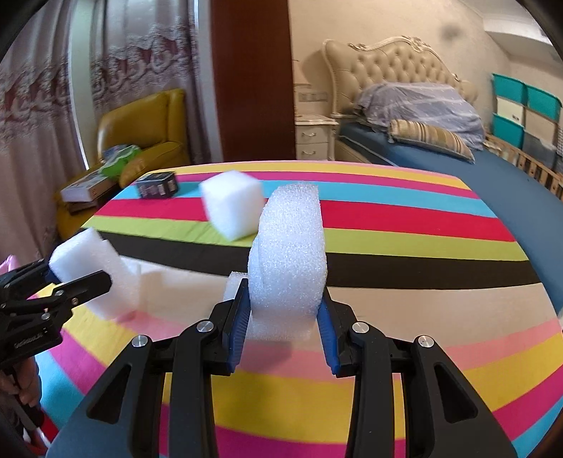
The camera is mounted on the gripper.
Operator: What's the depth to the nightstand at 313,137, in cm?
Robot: 152.6 centimetres
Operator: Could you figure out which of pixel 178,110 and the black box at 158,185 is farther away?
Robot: Pixel 178,110
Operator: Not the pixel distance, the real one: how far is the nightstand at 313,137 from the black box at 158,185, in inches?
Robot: 55.3 inches
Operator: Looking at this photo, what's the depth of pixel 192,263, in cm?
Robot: 21.6 centimetres
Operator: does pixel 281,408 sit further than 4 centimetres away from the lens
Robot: Yes
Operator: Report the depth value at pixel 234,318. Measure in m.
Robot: 0.080 metres
